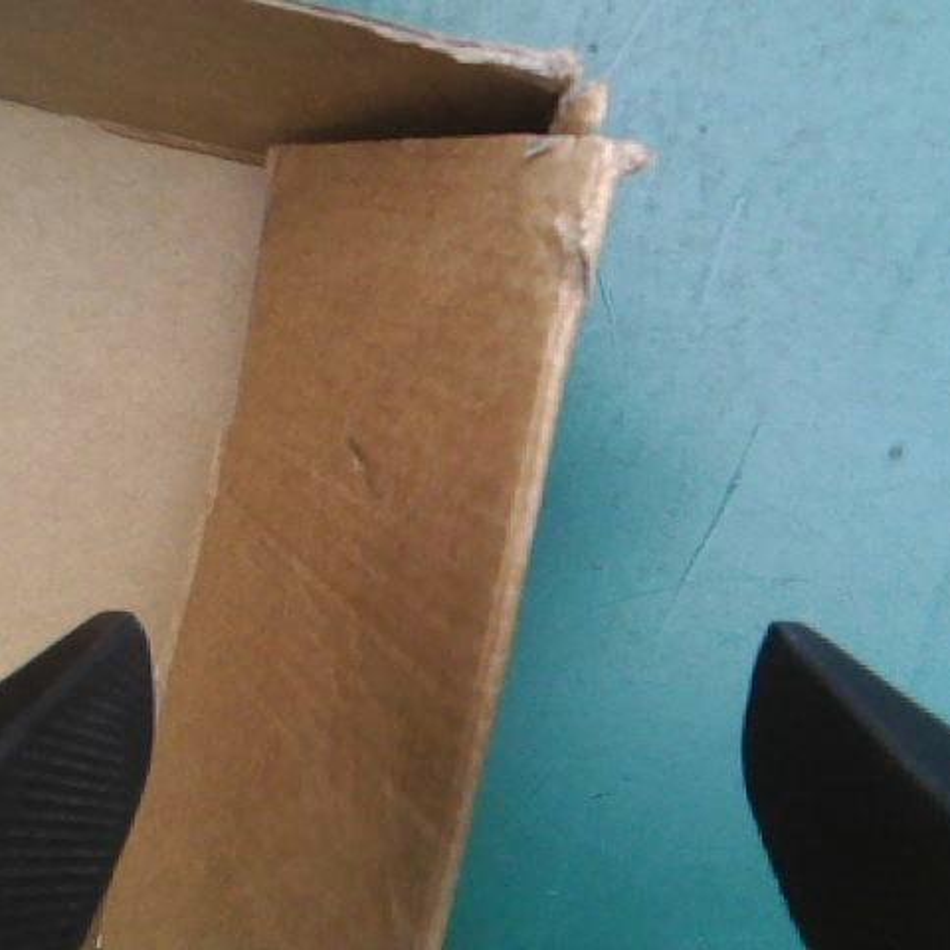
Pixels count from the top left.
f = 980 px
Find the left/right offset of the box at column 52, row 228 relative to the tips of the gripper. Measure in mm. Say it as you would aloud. Ninety-three millimetres left.
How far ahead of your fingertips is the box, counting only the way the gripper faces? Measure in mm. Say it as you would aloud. One hundred thirty-one millimetres.
